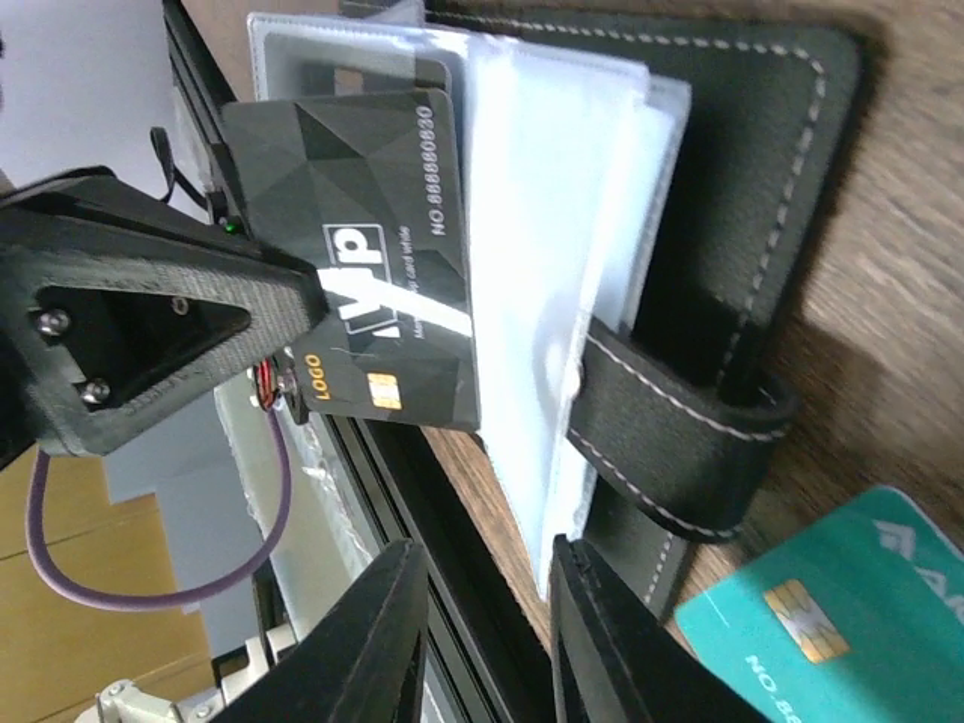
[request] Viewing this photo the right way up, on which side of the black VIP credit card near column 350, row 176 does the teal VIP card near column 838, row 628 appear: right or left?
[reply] right
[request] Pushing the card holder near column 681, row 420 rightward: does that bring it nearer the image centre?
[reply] no
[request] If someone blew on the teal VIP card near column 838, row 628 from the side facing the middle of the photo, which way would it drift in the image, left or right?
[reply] right
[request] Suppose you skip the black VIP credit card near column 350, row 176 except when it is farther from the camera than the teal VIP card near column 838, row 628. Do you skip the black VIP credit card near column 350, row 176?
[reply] no
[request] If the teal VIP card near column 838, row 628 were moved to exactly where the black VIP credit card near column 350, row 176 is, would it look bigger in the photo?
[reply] no
